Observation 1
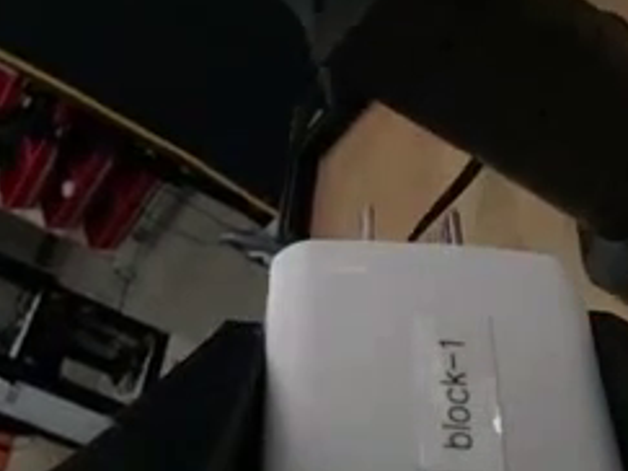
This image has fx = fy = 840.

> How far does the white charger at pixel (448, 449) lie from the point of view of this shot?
8.1 centimeters
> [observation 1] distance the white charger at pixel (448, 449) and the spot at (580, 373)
1.8 centimeters
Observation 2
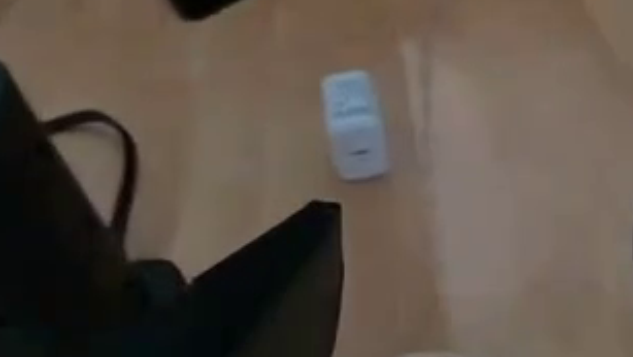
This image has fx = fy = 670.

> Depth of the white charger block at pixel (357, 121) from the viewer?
34.1 centimeters
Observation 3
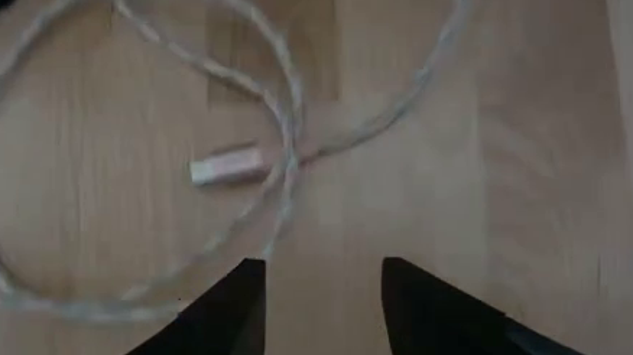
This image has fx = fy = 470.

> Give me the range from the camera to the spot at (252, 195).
15.0 centimeters
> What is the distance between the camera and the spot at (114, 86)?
15.7 centimeters
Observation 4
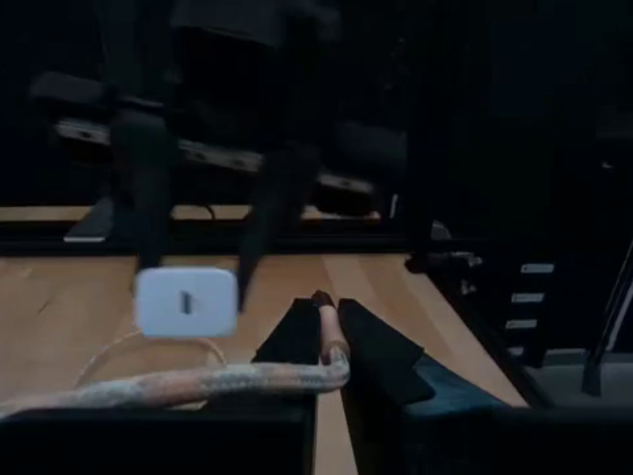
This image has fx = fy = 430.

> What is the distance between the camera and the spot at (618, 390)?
156.2 centimeters
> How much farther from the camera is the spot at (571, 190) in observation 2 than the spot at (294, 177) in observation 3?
17.8 centimeters
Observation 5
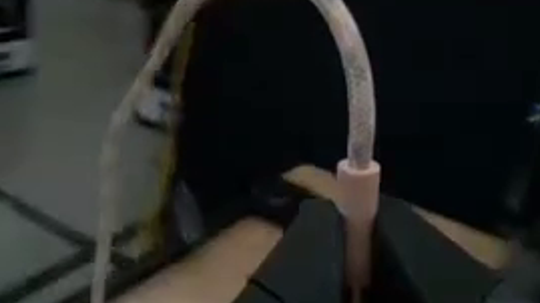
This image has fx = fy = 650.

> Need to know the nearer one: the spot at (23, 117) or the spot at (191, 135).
The spot at (191, 135)
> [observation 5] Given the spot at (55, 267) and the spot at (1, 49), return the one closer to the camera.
The spot at (55, 267)
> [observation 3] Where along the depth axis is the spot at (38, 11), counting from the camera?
16.2 centimeters
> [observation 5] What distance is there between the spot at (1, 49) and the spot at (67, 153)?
96.1 centimeters
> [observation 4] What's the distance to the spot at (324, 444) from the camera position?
29.7 centimeters
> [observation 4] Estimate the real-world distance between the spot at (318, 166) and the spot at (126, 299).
31.5 centimeters
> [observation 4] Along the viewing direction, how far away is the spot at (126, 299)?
43.8 centimeters
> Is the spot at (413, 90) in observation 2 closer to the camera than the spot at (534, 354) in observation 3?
No
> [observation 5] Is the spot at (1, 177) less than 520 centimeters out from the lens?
Yes
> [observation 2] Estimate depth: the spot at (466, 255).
31.8 centimeters
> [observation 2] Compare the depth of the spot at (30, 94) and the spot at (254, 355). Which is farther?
The spot at (30, 94)
